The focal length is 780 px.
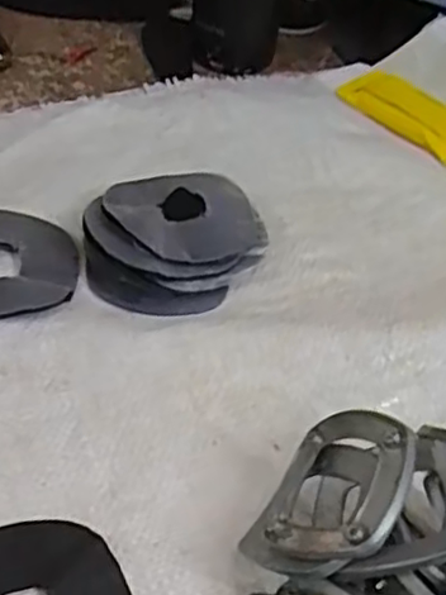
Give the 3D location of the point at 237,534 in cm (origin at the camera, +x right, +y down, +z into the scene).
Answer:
(0.6, 9.8, 31.6)

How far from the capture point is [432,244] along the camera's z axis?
47.7 centimetres

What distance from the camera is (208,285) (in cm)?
41.3

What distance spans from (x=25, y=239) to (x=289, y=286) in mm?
145

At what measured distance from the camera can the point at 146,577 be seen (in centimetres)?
29.7

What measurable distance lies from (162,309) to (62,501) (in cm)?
12.3

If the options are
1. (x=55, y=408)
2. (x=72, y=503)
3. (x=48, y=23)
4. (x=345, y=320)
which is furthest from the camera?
(x=48, y=23)

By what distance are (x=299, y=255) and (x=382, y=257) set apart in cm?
4.9

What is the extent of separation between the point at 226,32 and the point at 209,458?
35.0 cm

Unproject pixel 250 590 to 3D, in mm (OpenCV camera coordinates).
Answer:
(11, 114, 297)

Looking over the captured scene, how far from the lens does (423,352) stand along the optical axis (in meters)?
0.394

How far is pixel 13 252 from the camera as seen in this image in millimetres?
417

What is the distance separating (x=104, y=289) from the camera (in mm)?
408

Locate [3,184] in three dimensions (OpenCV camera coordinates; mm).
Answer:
(-129, -67, 462)

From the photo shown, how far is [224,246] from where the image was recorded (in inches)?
16.58

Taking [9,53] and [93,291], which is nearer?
[93,291]

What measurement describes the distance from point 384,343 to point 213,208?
0.121 metres

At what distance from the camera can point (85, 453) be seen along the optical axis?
336 mm

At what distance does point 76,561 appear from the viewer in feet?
0.967

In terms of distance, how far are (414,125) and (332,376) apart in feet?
0.829

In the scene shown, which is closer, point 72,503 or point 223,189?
point 72,503

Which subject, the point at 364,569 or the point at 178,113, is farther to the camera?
the point at 178,113

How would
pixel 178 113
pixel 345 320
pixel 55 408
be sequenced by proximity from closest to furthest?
1. pixel 55 408
2. pixel 345 320
3. pixel 178 113
